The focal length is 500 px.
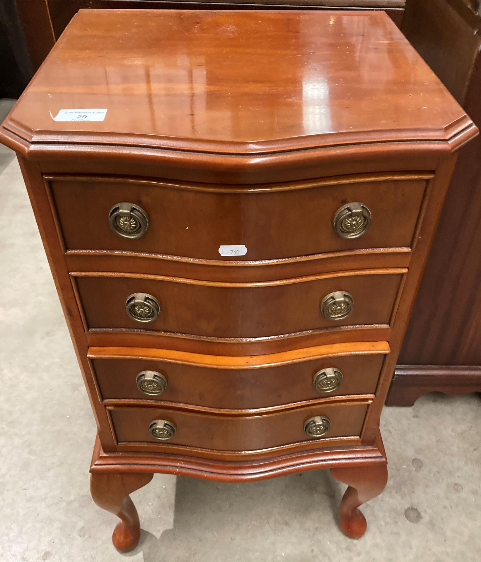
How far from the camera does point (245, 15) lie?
36.7 inches

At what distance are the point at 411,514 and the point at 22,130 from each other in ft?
4.05

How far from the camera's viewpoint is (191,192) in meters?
0.63

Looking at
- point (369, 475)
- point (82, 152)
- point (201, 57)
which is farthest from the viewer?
point (369, 475)

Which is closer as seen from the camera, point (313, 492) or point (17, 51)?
point (313, 492)

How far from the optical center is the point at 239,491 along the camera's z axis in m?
1.31

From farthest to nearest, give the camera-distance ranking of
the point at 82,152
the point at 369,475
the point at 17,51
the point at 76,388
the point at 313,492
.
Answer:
the point at 17,51
the point at 76,388
the point at 313,492
the point at 369,475
the point at 82,152

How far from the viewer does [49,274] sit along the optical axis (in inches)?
76.6

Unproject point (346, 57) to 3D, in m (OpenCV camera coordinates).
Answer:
(0.17, -0.35, 0.78)

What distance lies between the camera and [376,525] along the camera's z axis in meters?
1.25

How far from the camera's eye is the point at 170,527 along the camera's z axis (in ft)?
4.07

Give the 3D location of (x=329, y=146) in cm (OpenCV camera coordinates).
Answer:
(11, -16, 60)

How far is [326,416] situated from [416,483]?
564 millimetres

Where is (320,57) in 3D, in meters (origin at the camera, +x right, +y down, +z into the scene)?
(0.13, -0.35, 0.78)

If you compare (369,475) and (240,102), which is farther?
(369,475)

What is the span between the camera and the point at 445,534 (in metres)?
1.23

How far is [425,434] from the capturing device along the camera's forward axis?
1.44 m

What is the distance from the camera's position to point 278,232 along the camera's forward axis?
674 millimetres

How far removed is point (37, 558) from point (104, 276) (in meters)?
0.85

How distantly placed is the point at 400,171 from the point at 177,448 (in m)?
0.67

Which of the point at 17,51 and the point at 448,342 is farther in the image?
the point at 17,51

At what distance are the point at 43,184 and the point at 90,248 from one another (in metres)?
0.11

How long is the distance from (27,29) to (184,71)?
538 millimetres
